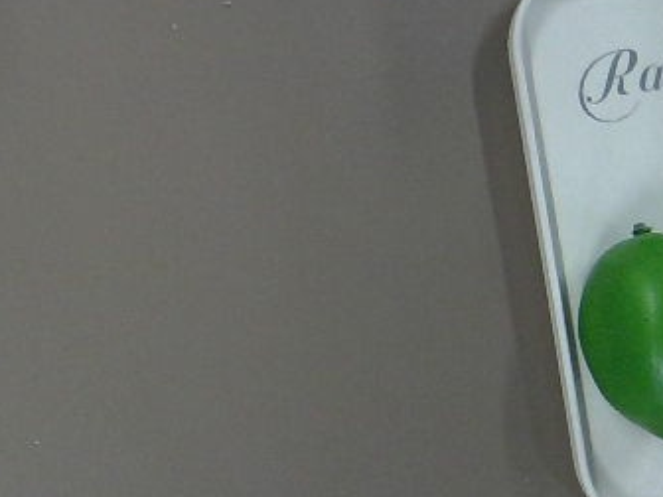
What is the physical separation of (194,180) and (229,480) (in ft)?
0.361

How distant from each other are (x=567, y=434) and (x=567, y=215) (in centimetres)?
8.3

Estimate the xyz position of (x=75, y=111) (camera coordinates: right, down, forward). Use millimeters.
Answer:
(-93, -50, 325)

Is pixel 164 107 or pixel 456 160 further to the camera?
pixel 456 160

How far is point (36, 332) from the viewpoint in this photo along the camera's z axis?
0.323 m

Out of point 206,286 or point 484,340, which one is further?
point 484,340

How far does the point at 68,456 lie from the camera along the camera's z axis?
0.326 meters

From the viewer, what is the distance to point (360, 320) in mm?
350

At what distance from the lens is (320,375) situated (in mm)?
347

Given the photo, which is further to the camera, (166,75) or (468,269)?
(468,269)

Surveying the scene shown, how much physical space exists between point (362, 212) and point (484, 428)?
0.307 ft

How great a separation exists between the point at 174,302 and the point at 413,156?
106 mm

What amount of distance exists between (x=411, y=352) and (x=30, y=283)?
14.3 cm

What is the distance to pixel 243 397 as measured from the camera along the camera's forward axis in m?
0.341

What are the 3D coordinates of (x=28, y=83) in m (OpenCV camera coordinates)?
(-0.110, -0.060, 0.321)

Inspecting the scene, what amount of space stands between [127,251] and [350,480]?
118 millimetres

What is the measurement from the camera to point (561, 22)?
14.37 inches

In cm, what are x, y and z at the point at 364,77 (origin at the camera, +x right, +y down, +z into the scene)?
(1.2, -6.5, 34.9)

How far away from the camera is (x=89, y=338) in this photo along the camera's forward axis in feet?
1.075

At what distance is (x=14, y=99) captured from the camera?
1.048 ft

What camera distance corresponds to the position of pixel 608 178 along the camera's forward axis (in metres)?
0.370
